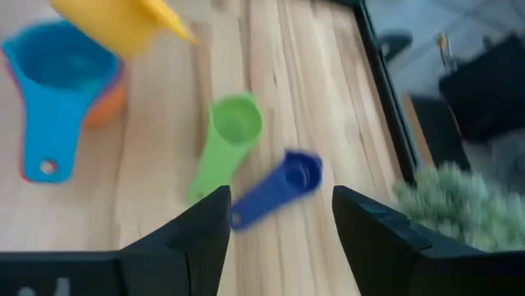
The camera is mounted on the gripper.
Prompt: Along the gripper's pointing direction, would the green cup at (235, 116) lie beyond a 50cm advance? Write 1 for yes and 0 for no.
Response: 0

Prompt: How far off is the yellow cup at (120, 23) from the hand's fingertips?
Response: Approx. 14.1cm

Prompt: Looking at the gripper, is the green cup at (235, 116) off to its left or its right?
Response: Left

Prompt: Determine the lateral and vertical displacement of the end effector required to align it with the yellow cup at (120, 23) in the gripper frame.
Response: Left 9.4cm, then up 7.1cm

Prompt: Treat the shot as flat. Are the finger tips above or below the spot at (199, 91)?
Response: Below

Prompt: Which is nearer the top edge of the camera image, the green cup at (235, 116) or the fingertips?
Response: The green cup at (235, 116)

